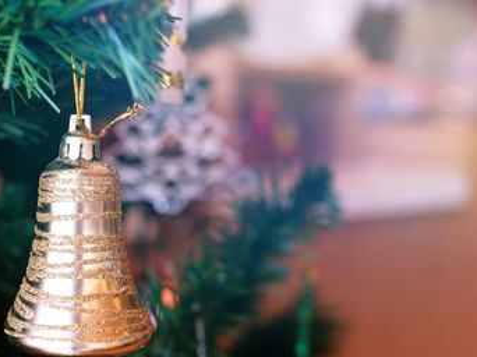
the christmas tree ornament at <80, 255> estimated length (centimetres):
7.7
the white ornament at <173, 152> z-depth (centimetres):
47.6
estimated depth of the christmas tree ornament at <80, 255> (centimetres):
26.3
